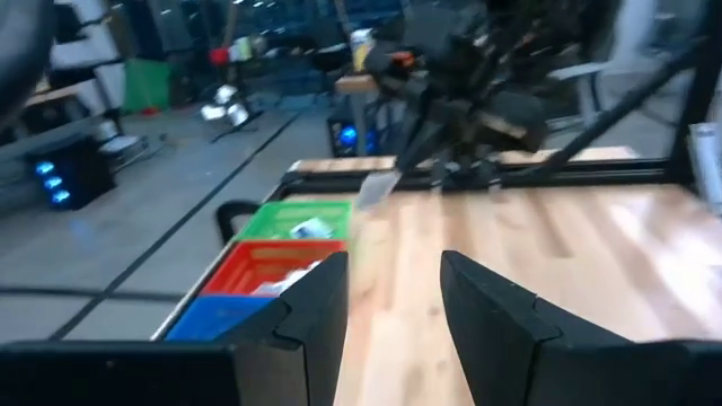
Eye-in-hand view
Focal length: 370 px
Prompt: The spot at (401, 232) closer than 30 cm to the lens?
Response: no

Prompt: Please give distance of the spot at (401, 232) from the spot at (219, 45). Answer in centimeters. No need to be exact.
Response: 466 cm

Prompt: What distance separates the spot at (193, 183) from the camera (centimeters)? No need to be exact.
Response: 318 cm

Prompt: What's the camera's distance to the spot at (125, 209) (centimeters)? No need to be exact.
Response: 287 cm

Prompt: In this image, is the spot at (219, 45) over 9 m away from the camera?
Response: no

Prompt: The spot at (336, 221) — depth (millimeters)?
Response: 606 mm

